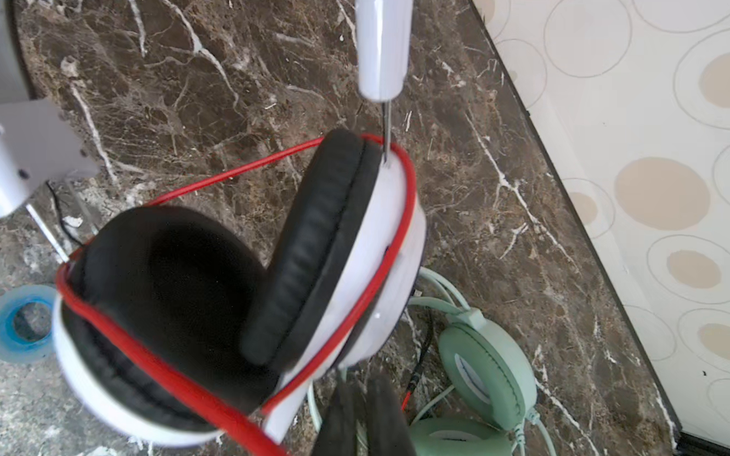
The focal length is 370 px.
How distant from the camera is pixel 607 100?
0.475 m

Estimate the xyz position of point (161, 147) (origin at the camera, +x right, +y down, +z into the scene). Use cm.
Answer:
(-17.9, -6.8, 31.7)

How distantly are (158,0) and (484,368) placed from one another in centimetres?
43.8

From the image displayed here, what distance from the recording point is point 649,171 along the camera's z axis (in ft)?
1.599

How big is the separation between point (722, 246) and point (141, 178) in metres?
0.662

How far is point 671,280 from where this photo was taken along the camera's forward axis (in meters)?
0.546

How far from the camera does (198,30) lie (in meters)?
0.334

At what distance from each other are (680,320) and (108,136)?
759 millimetres

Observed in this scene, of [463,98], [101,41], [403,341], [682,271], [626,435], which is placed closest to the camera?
[101,41]

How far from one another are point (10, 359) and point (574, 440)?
23.82 inches

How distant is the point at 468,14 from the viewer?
0.492 metres

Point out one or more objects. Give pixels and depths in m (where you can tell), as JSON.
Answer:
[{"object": "mint-green headphones", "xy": [485, 369], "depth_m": 0.357}, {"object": "thin red cord", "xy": [207, 397]}, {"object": "white-and-black headphones", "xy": [236, 306]}]

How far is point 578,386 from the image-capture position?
1.744ft

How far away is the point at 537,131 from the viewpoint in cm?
56.8

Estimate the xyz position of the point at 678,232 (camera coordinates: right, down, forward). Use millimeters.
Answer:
(421, 2, 502)

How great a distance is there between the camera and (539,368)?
50.3cm

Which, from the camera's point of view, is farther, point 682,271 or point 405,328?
point 682,271

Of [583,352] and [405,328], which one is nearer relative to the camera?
[405,328]
